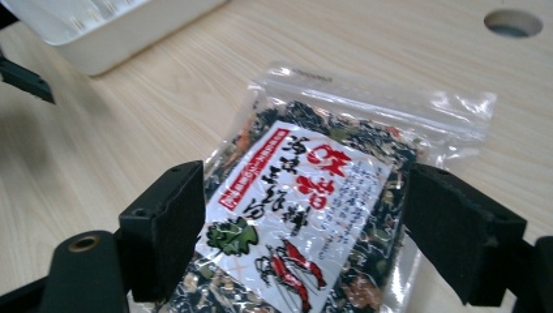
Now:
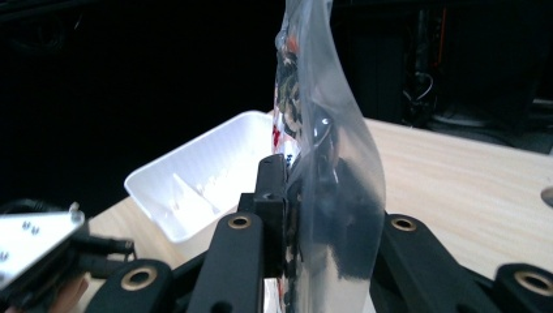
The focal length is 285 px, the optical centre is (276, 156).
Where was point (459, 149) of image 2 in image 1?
out of view
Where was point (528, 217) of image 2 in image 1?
[459, 38]
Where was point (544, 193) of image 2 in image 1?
[489, 18]
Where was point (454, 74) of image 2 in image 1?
out of view
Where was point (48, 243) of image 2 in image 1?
out of view
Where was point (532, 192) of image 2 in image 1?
[476, 13]
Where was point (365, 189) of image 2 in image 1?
moved
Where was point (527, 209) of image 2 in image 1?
[462, 30]
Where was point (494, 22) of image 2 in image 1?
out of view
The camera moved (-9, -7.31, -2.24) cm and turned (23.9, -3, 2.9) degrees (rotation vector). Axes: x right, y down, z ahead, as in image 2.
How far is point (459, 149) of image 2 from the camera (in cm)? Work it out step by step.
In image 1: out of view, so can't triangulate
Estimated depth ≈ 42.9 cm
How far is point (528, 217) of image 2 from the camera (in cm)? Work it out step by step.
In image 1: (459, 38)
Lens distortion: small
Corrected for the turn = (459, 38) rotated by (-23.9, 3, -2.9) degrees = (461, 152)
Disparity in x = 461 - 528 = -67 px
Pixels from centre = 461 - 276 = 185 px
Depth = (focal length * move right - pixels from centre * move ahead) / disparity = (285 * (-9) - 185 * (-2.24)) / (-67) = (-2565 - (-414.4)) / (-67) = -2150.6 / (-67) = 32.1 cm
